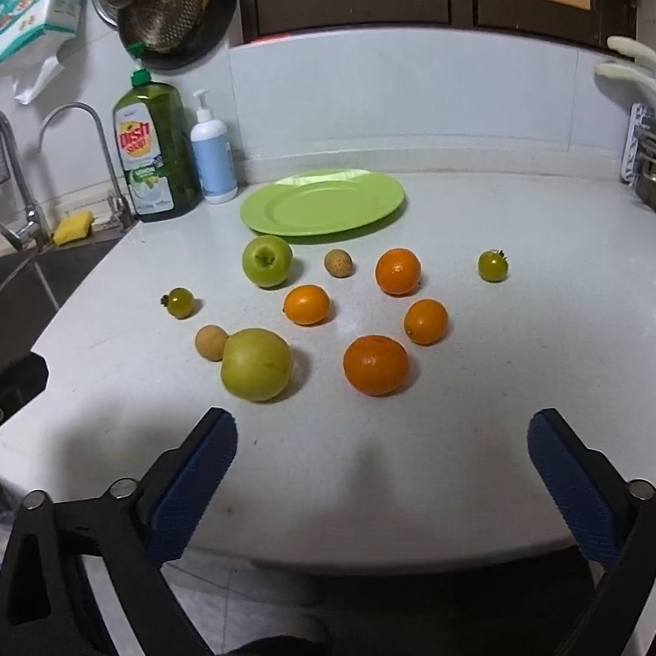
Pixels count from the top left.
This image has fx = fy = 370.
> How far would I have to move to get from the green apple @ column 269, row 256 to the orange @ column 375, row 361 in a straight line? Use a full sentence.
Measured point to point, the green apple @ column 269, row 256 and the orange @ column 375, row 361 are 16.3 cm apart.
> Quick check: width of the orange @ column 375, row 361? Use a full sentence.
A grasp on the orange @ column 375, row 361 requires a jaw opening of about 4.2 cm.
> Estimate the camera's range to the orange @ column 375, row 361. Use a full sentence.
From the viewpoint of this photo, the orange @ column 375, row 361 is 22.9 cm away.
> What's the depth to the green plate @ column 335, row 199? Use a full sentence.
The distance between the lens and the green plate @ column 335, row 199 is 50.4 cm.
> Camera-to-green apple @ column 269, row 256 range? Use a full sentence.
The depth of the green apple @ column 269, row 256 is 32.9 cm.
